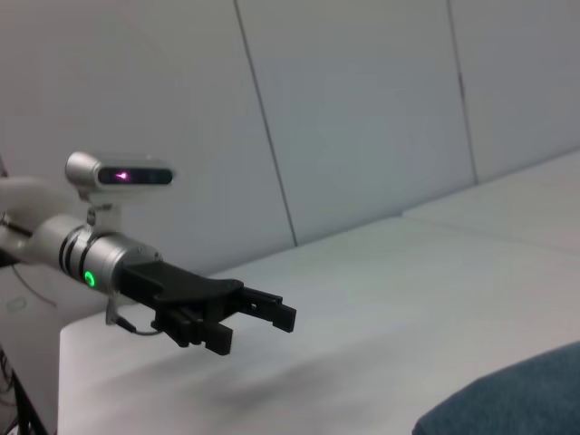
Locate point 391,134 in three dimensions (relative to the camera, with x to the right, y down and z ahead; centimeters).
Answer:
(17.1, -15.1, 98.4)

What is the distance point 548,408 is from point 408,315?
24.8 cm

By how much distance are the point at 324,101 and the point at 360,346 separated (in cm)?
50.9

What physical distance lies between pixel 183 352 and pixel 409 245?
0.371 metres

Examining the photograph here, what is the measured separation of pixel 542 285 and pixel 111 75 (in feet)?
2.097

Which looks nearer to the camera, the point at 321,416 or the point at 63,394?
the point at 321,416

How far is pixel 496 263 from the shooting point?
2.184 ft

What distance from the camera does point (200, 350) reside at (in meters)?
0.617

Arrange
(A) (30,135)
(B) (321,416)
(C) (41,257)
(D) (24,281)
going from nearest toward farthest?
(B) (321,416) → (C) (41,257) → (A) (30,135) → (D) (24,281)

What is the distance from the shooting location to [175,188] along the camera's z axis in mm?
870

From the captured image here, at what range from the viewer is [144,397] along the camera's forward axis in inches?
21.27

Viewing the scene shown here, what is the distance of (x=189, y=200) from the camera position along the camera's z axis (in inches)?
34.68

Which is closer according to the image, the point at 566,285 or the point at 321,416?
the point at 321,416

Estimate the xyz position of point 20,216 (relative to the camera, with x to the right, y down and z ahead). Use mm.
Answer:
(-263, -3, 529)

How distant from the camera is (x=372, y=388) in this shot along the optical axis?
45.9cm

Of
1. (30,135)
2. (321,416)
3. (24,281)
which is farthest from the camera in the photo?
(24,281)

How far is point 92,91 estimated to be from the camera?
0.806 metres

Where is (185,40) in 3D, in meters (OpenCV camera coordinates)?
(-0.167, -0.271, 0.836)

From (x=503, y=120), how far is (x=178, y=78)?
61.9 centimetres

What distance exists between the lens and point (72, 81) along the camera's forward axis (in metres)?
0.794

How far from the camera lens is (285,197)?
93.6cm

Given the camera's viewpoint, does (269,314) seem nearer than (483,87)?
Yes

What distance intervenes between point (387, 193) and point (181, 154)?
1.237 ft
